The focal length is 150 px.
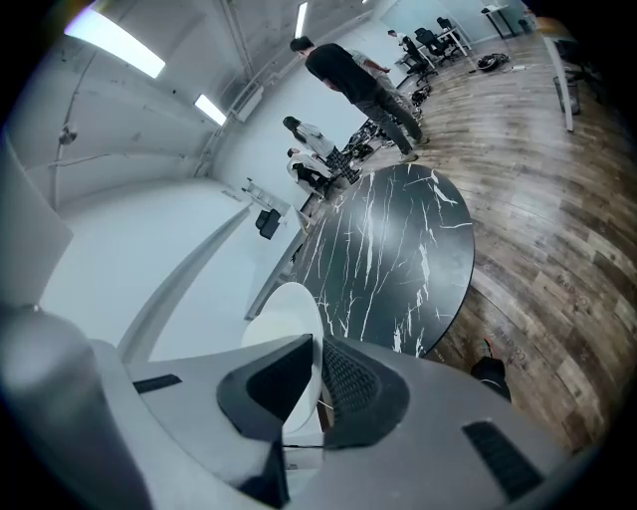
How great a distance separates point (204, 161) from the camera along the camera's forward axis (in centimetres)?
295.0

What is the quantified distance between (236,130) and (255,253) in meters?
3.810

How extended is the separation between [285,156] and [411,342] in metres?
4.764

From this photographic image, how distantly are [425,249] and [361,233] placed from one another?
226 millimetres

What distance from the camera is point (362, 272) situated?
0.391 metres

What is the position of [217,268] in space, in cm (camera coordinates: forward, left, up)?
(156.1, 117.1, -9.7)

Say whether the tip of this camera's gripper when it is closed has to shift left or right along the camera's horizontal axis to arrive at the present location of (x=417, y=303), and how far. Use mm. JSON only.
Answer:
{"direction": "right", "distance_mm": 186}

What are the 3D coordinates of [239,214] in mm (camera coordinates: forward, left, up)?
(2973, 1706, 982)

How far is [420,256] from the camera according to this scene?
0.271 metres

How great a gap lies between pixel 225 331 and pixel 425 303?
1378 mm

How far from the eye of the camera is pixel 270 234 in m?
2.472

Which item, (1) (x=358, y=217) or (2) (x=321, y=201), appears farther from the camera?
(2) (x=321, y=201)

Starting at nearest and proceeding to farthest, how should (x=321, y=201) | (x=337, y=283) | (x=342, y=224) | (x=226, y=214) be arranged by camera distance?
(x=337, y=283), (x=342, y=224), (x=226, y=214), (x=321, y=201)

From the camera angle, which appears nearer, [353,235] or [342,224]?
[353,235]

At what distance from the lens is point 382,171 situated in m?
0.525

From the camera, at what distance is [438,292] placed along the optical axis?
0.214m

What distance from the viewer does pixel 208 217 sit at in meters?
2.059

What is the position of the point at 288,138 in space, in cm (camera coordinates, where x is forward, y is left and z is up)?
(346.7, 83.2, 334.5)

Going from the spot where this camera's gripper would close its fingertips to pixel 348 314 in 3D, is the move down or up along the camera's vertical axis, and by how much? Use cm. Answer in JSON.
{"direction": "down", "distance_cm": 8.4}

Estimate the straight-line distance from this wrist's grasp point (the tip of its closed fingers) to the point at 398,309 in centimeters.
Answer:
23.0

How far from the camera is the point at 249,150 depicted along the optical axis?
348.2 cm

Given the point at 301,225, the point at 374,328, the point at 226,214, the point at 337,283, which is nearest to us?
the point at 374,328

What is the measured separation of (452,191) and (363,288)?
0.310m

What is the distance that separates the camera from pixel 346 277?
0.436m

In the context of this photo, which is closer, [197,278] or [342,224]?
[342,224]

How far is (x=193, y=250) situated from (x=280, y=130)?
396.5cm

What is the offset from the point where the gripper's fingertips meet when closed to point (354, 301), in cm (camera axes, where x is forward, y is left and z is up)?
(26.3, -10.0, -5.2)
